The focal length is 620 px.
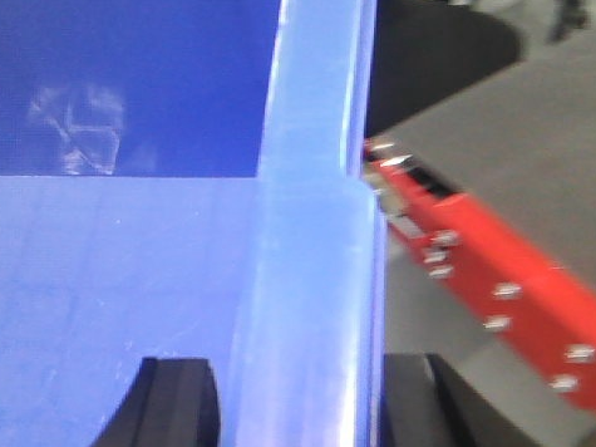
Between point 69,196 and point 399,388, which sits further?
point 69,196

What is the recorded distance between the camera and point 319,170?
0.110 metres

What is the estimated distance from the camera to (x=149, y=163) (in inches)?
11.72

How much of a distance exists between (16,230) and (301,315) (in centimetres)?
24.1

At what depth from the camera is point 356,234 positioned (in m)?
0.112

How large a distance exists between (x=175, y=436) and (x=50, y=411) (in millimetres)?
205

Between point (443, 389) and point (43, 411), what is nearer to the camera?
point (443, 389)

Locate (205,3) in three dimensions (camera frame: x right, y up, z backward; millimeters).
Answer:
(-33, 78, -223)

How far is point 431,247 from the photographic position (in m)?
0.649

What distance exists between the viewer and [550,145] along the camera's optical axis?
2.245 feet

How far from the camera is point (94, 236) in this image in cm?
30.0

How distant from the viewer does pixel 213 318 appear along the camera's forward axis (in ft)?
0.911

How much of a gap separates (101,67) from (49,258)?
0.094m

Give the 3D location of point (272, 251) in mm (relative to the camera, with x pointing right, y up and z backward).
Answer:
(-4, -5, -110)

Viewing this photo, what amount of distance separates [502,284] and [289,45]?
480 millimetres

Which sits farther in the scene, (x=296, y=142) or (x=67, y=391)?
(x=67, y=391)

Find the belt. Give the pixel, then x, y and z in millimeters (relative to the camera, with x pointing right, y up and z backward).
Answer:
(314,299), at (3, -13, -110)

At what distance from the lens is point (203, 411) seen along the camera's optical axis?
0.302 feet
